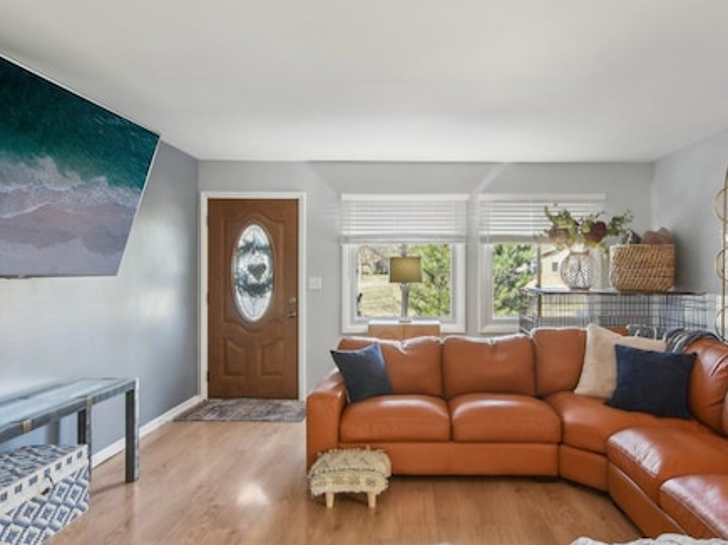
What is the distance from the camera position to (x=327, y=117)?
3.91 metres

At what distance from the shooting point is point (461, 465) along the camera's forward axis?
3.31 m

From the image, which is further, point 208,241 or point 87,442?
point 208,241

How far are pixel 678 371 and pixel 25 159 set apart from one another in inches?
147

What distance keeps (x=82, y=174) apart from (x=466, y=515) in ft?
9.16

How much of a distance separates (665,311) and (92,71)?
501 cm

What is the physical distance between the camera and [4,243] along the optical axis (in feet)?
8.30

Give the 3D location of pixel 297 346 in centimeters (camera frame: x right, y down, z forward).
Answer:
(-68, 76, 548)

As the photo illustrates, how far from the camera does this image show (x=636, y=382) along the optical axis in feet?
10.9

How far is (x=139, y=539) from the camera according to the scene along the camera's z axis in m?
2.62

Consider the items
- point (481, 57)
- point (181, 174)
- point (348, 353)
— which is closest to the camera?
point (481, 57)

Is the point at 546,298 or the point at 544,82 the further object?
the point at 546,298

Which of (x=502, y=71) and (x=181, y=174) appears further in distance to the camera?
(x=181, y=174)

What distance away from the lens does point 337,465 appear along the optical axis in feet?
9.85

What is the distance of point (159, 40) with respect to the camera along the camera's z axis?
262 cm

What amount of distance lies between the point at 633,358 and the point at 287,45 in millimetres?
2751

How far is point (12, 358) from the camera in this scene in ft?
9.49

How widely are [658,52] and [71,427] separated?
3.95m

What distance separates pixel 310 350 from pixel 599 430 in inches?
120

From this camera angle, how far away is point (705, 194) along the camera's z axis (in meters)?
4.51

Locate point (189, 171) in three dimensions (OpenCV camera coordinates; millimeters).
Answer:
(-1696, -980, 5271)

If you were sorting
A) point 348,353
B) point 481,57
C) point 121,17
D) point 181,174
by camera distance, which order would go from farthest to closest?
point 181,174 → point 348,353 → point 481,57 → point 121,17

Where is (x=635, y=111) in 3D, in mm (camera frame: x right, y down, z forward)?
(1839, -1092, 3757)
